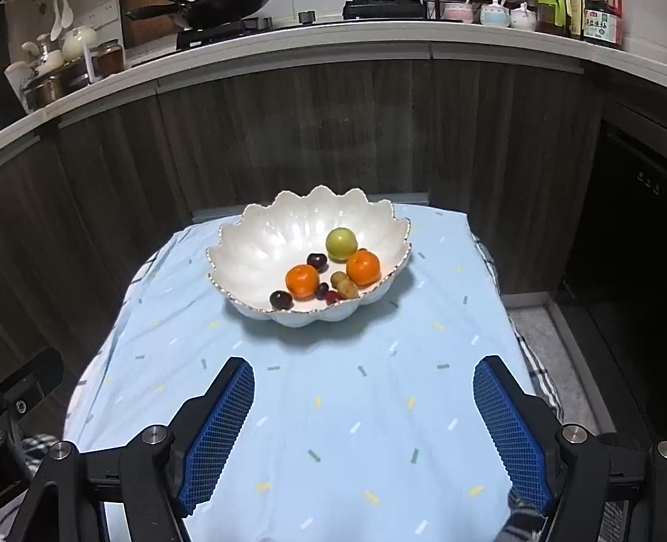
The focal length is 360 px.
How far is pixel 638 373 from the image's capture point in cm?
52.1

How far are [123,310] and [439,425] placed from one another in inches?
19.08

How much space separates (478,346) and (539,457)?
344 mm

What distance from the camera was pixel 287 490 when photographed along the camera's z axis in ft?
0.93

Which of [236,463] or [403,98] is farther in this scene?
[403,98]

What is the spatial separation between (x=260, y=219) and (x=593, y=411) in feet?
2.98

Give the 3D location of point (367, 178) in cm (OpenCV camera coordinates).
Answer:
(7.3, -20.6, 77.9)

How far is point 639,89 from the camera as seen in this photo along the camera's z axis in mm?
430

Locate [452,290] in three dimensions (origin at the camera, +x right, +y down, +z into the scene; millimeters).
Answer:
(159, 26, 462)

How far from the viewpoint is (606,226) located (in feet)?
2.07

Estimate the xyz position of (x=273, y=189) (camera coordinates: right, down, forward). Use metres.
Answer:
(-0.141, -0.187, 0.810)

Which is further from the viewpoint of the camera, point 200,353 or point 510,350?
point 200,353

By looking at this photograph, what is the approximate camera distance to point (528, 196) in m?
0.77

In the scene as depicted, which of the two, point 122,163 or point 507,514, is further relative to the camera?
point 122,163

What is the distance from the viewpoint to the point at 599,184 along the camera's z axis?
2.087ft

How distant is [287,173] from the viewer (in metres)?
0.78

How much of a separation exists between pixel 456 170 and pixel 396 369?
53.8 centimetres

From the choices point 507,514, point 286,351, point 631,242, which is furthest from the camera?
point 631,242

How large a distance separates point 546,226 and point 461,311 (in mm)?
576

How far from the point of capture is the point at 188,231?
2.177 feet

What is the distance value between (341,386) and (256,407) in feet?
0.31

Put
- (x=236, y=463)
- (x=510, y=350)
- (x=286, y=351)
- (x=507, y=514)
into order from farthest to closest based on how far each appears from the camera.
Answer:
1. (x=286, y=351)
2. (x=510, y=350)
3. (x=236, y=463)
4. (x=507, y=514)

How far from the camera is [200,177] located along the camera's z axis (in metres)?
0.79
